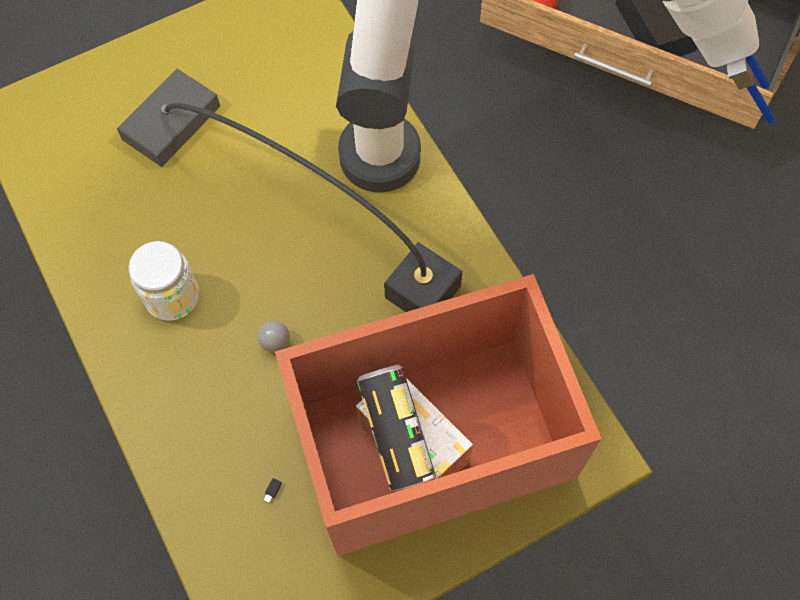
The distance from the can at (396, 428) to the ball at (273, 336) is twenty-four centimetres.
Checking the surface at (83, 495) against the plug at (272, 489), the one with less depth is the plug at (272, 489).
The jar at (163, 280) is at a depth of one hundred twenty-four centimetres.
The segment joining the plug at (272, 489) and the surface at (514, 444) has a length of thirty centimetres.
Relative to the camera, the can at (396, 428) sits at a depth of one hundred twelve centimetres.
The direct distance between the surface at (417, 70) and the surface at (83, 495) works out to one hundred nineteen centimetres.
Of the two, the surface at (375, 213) and the surface at (105, 440), the farther is the surface at (105, 440).
The ball at (273, 336) has a depth from the camera of one hundred twenty-seven centimetres.
